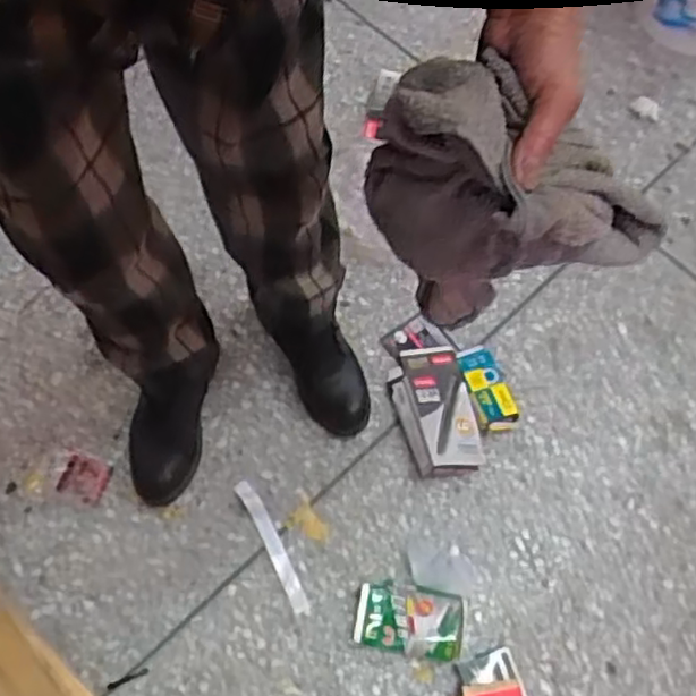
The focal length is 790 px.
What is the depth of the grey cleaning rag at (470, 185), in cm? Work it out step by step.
Edge pixels: (387, 99), (664, 235)
Real span: about 20.3 cm
Apparent span = sqrt((664 - 387)^2 + (235 - 99)^2) = 309 px
Distance from the camera = focal length * real span / apparent span = 790 * 20.3 / 309 = 51.9 cm
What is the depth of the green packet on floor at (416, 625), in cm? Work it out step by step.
Edge pixels: (355, 610), (463, 631)
Real span: about 14.2 cm
Apparent span = sqrt((463 - 355)^2 + (631 - 610)^2) = 110 px
Distance from the camera = focal length * real span / apparent span = 790 * 14.2 / 110 = 102.0 cm
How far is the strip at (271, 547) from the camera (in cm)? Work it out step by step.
Edge pixels: (241, 481), (307, 615)
Real span: about 20.1 cm
Apparent span = sqrt((307 - 241)^2 + (615 - 481)^2) = 149 px
Distance from the camera = focal length * real span / apparent span = 790 * 20.1 / 149 = 106.6 cm
